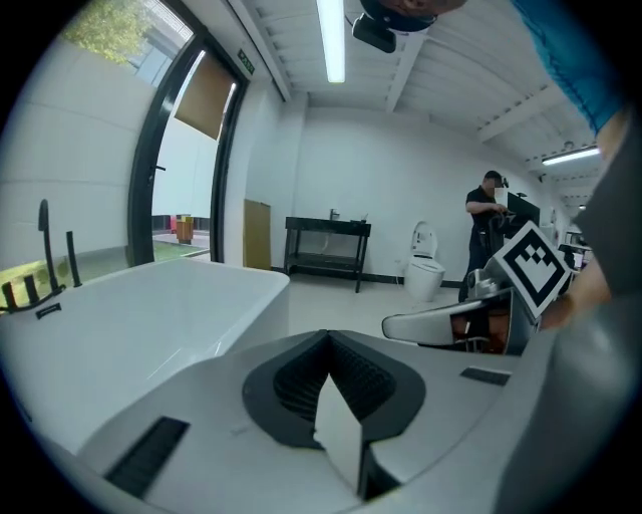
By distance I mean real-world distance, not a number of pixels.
Prompt: Please estimate how far the point at (344, 175) lies from the point at (329, 273).
Response: The straight-line distance between the point at (344, 175) and the point at (329, 273) is 1.51 m.

Prompt: I'd like the distance from the camera to the point at (447, 293).
Response: The distance from the camera to the point at (447, 293) is 1.92 m.

Prompt: distance between the point at (254, 239) and the point at (308, 189)?
Response: Going straight from the point at (254, 239) to the point at (308, 189) covers 1.08 m.

Prompt: distance the point at (447, 293) and the point at (311, 313)
Response: Taking depth into account, the point at (447, 293) and the point at (311, 313) are 2.11 m apart.

Prompt: What is the depth value of the point at (329, 273)?
Response: Along the camera's viewing axis, the point at (329, 273) is 2.37 m out.

